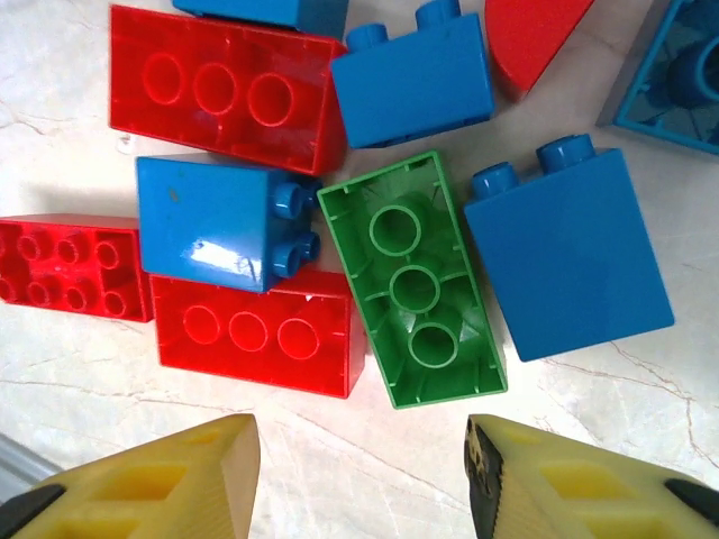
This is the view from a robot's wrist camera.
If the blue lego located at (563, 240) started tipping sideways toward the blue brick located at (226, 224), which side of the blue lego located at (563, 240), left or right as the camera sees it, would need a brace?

left

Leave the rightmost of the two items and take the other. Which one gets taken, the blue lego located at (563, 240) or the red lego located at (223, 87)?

the red lego

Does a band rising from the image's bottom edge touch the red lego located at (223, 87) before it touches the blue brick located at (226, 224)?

no

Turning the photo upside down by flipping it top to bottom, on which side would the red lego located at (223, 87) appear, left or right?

left

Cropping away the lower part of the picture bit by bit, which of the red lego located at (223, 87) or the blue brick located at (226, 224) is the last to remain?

the red lego

